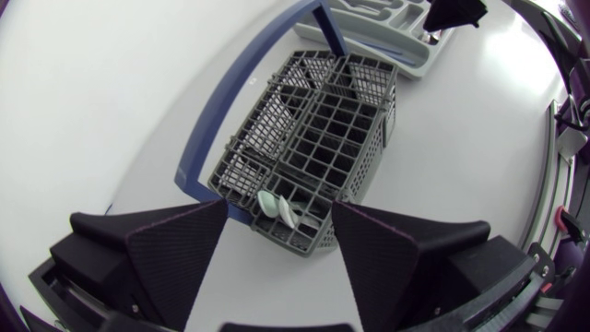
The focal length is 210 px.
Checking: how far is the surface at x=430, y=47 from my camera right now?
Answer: It's roughly 27 cm from the lens.
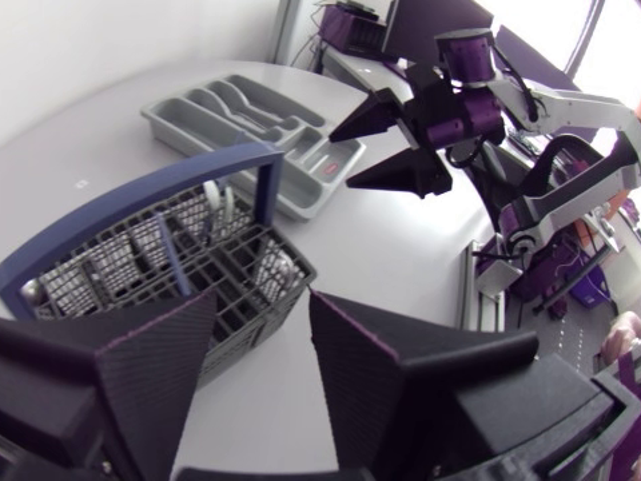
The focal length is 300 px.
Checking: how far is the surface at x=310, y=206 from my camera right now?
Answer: It's roughly 48 cm from the lens.
